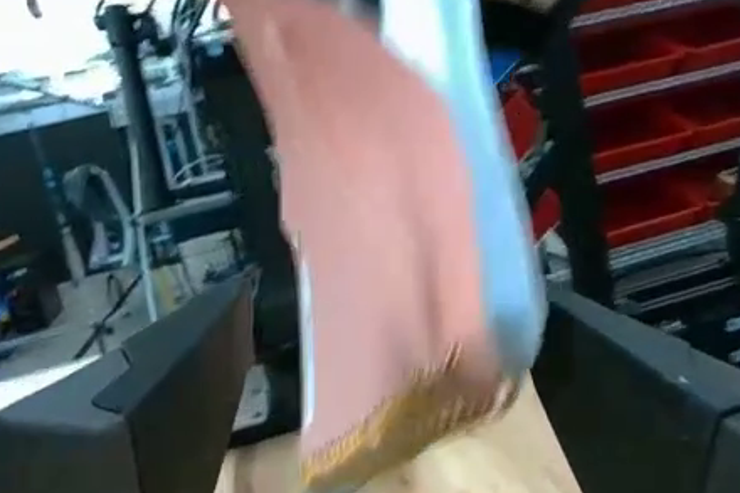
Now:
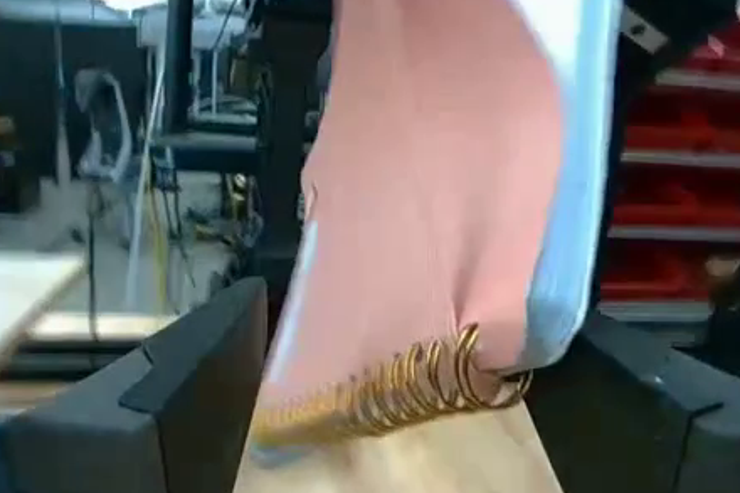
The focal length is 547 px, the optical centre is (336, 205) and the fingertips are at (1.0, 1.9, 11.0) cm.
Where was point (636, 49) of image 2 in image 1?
[531, 15]
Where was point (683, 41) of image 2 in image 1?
out of view
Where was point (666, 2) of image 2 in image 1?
out of view
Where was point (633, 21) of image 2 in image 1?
out of view
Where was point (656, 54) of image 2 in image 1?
[553, 13]
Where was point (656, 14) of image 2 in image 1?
out of view
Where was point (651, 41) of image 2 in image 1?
out of view
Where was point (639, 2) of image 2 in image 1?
out of view
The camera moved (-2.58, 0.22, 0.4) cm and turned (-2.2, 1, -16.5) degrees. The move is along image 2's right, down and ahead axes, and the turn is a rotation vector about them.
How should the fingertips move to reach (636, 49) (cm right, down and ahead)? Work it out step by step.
Same point in image 1: (531, 15)
Lens distortion: small
With the camera's turn undone = (531, 15) rotated by (2.2, -1, 16.5) degrees = (572, 55)
Disparity in x = 572 − 636 = -64 px
Pixels from centre = 572 − 336 = 236 px
Depth = (focal length × move right − pixels from centre × move ahead) / disparity = (547 × (-2.58) − 236 × 0.4) / (-64) = (-1411.26 − 94.4) / (-64) = -1505.66 / (-64) = 23.5 cm
Right of the camera ≈ 13.1 cm
Down from the camera ≈ -6.7 cm
Offset = (right, down, depth) − fingertips = (13.1, -6.7, 23.5) − (1.0, 1.9, 11.0) = (12.1, -8.6, 12.5) cm
Would the fingertips close on that exact spot? no
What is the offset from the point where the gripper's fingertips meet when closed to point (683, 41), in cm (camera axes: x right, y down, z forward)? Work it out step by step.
Same point in image 1: out of view, so can't triangulate
Estimated depth ≈ 22.0 cm
Right of the camera ≈ 14.2 cm
Down from the camera ≈ -6.7 cm
Offset = (right, down, depth) − fingertips = (14.2, -6.7, 22.0) − (1.0, 1.9, 11.0) = (13.2, -8.6, 11.0) cm
Would the fingertips close on that exact spot? no
